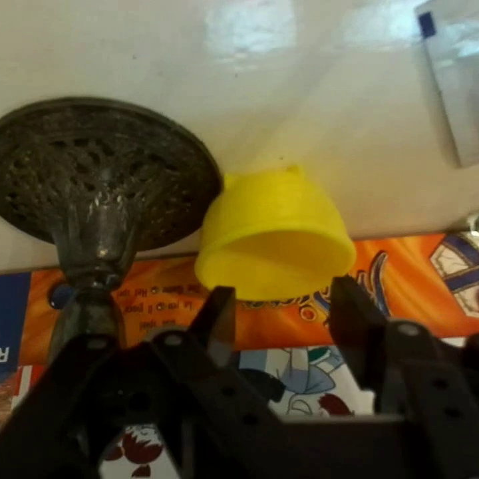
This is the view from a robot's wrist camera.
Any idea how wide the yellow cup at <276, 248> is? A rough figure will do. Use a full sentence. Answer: The yellow cup at <276, 248> has a width of 50 mm.
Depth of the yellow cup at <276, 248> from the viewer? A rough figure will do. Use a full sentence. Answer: Measured from the camera, the yellow cup at <276, 248> is 186 mm away.
